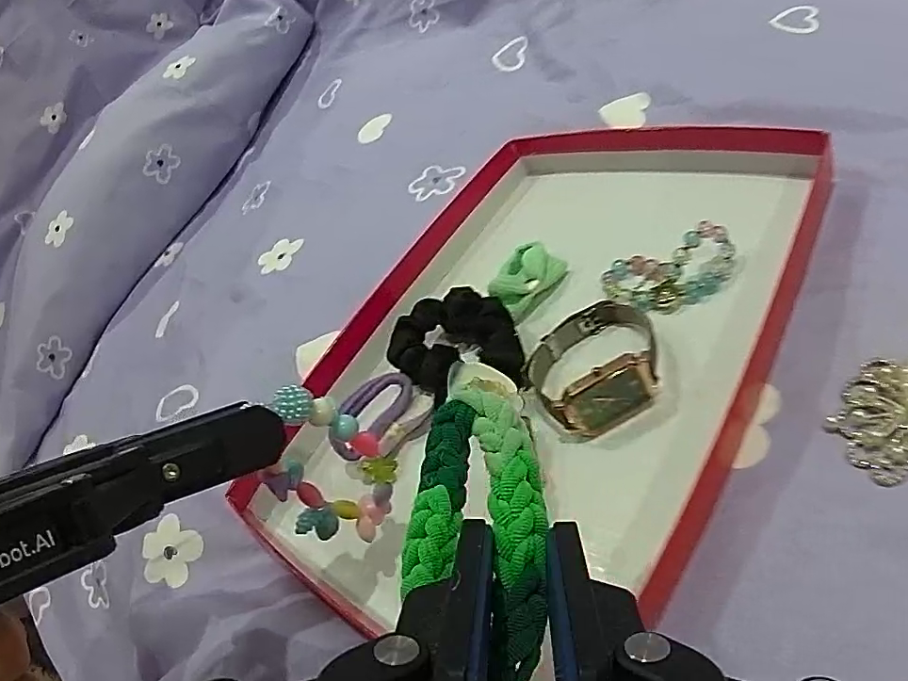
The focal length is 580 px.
Determine whether the watch located at (618, 390) is narrower than 40 millimeters.
=> no
How far would I have to move to get from the watch located at (618, 390) to the red-rimmed white tray located at (602, 194) in a straight line? Use millimetres.
=> 159
Checking: how far is the watch located at (618, 390) from my camera right now? Use millimetres.
=> 216
